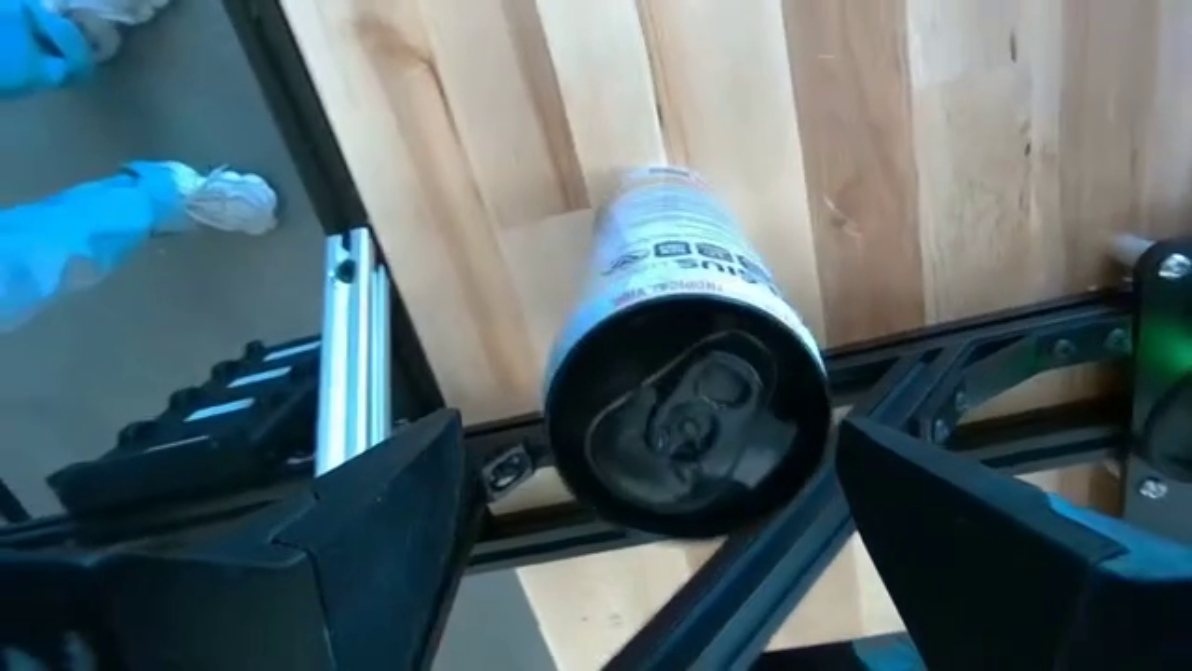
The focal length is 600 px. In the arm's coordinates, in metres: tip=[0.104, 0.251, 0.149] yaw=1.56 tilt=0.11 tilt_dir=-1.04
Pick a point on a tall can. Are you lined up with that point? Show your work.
Tall can: pixel (690, 410)
Where the gripper would land: (666, 420)
Error right in the picture ≈ 0.004 m
Error up in the picture ≈ 0.002 m
Picture right, in the arm's axes = (cos(yaw), sin(yaw)) = (cos(1.56), sin(1.56)) = (0.011, 1.000)
Picture up, in the arm's axes = (-sin(yaw), cos(yaw)) = (-1.000, 0.011)
Move = error right · picture right + error up · picture up = 0.004 · (0.011, 1.000) + 0.002 · (-1.000, 0.011) = (-0.002, 0.004) m
Goal = tip + move = (0.104, 0.251) + (-0.002, 0.004) = (0.102, 0.255) m
Distance to move = √((-0.002)² + 0.004²) = 0.004 m
Lined up (within 0.02 m)? 0.004 < 0.02, so yes
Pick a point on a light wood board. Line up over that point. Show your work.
Light wood board: pixel (934, 140)
Where the gripper would land: (666, 420)
Error right in the picture ≈ 0.103 m
Error up in the picture ≈ 0.036 m
Picture right, in the arm's axes = (cos(yaw), sin(yaw)) = (cos(1.56), sin(1.56)) = (0.011, 1.000)
Picture up, in the arm's axes = (-sin(yaw), cos(yaw)) = (-1.000, 0.011)
Move = error right · picture right + error up · picture up = 0.103 · (0.011, 1.000) + 0.036 · (-1.000, 0.011) = (-0.035, 0.103) m
Goal = tip + move = (0.104, 0.251) + (-0.035, 0.103) = (0.069, 0.354) m
Distance to move = √((-0.035)² + 0.103²) = 0.109 m
Lined up before moving (within 0.02 m)? 0.109 ≥ 0.02, so no
